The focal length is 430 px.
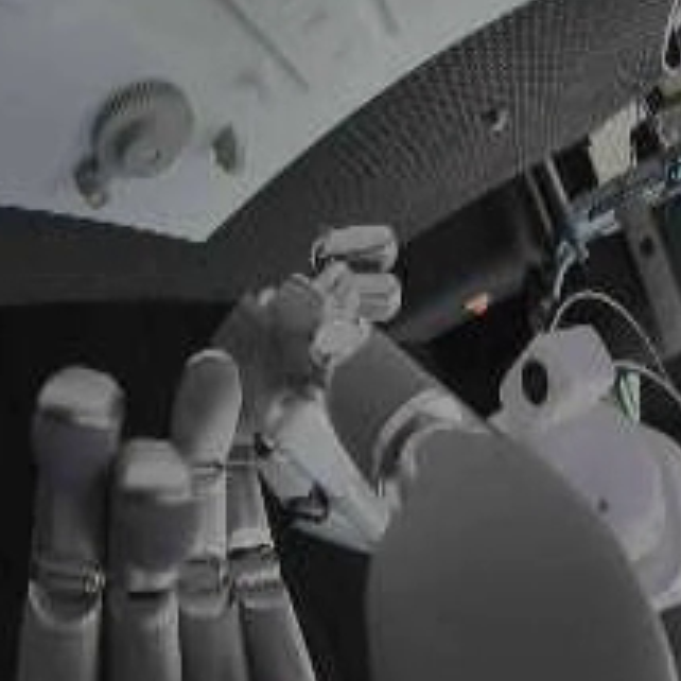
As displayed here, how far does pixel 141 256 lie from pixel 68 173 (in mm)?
143

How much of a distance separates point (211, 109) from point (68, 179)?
9.7 cm

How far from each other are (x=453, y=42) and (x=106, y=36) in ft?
0.803

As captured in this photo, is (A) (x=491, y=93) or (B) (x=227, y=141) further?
(A) (x=491, y=93)

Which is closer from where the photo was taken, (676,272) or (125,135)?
(125,135)

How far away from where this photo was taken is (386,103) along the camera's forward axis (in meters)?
0.357

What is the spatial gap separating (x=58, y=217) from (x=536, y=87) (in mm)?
456

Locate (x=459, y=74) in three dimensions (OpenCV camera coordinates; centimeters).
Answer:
(10.4, -19.2, 35.8)

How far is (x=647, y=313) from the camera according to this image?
0.939 meters

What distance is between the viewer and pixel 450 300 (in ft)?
4.885

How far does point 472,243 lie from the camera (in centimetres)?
136.3

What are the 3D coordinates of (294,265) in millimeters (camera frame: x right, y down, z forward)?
(-63, -85, 603)

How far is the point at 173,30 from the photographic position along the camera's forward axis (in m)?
0.196

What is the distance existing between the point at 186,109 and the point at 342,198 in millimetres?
264

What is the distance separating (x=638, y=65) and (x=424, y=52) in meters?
0.332

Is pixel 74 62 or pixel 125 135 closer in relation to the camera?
pixel 74 62

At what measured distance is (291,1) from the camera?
212mm

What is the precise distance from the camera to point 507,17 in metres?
0.305

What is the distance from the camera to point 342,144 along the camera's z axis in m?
0.390

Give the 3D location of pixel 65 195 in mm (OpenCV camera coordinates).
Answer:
(-177, -85, 246)

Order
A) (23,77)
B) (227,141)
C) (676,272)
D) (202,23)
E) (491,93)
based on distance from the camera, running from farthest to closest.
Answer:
(676,272)
(491,93)
(227,141)
(202,23)
(23,77)

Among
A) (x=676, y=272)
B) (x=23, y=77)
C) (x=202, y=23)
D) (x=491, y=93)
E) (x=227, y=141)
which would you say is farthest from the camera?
(x=676, y=272)

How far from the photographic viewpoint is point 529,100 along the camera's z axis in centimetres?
44.5
